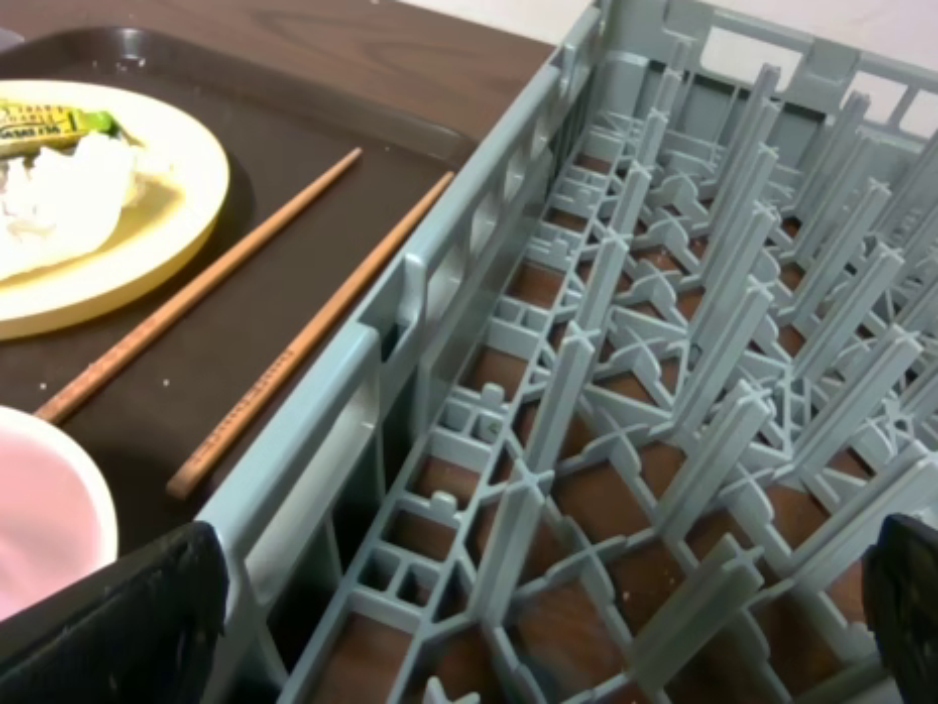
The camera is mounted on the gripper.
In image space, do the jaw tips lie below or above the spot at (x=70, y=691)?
In the picture, the jaw tips are above the spot at (x=70, y=691).
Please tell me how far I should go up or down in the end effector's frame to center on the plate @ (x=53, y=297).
For the arm to point straight at the plate @ (x=53, y=297), its up/down shift in gripper coordinates is 1.1 in down.
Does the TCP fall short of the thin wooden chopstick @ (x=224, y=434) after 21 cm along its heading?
no
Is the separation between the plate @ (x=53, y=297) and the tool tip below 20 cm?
no
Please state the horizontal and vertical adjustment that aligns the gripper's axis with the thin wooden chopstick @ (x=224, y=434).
It's 4.6 in to the left and 2.5 in down.
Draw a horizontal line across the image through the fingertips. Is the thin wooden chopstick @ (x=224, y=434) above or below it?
In the image, the thin wooden chopstick @ (x=224, y=434) is above the fingertips.
